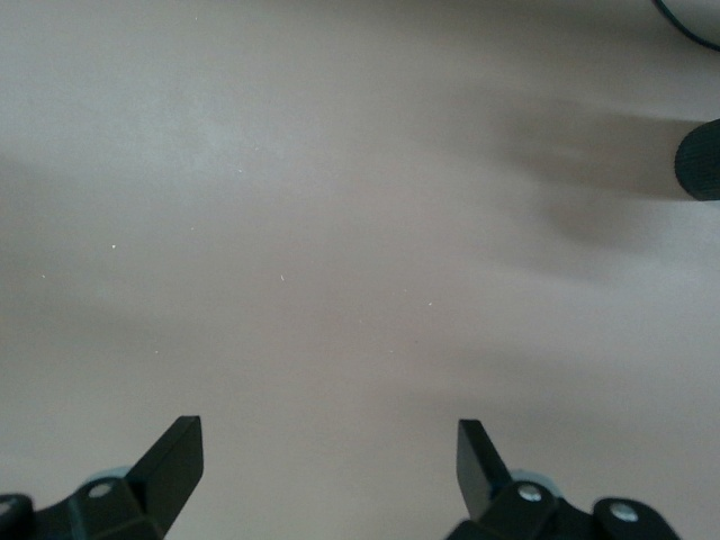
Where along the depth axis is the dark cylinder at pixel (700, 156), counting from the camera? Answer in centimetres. approx. 48.8 cm
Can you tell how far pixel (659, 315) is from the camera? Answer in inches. approx. 21.9 in
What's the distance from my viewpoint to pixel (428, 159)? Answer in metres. approx. 0.542 m
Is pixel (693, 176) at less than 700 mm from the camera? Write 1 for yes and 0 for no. 1
